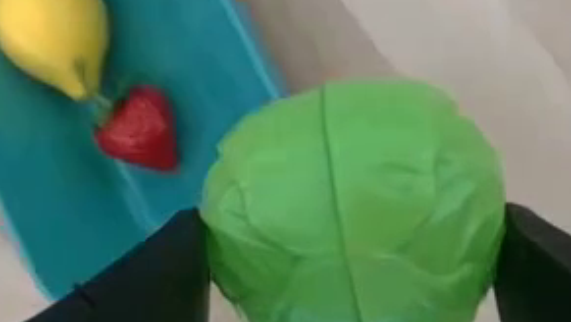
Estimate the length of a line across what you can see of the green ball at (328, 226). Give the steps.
True span ≈ 4.3 cm
Endpoints: (208, 234), (504, 215)
Span in pixels = √((504 − 208)² + (234 − 215)²) = 297 px
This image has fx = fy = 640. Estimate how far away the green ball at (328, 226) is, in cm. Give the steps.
Distance = focal length × true span ÷ span in pixels = 640 × 4.3 ÷ 297 = 9.3 cm
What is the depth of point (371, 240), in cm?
8.5
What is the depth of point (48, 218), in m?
0.23
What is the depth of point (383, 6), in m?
0.23
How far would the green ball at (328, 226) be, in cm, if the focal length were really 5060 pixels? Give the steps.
Distance = focal length × true span ÷ span in pixels = 5060 × 4.3 ÷ 297 = 73.3 cm
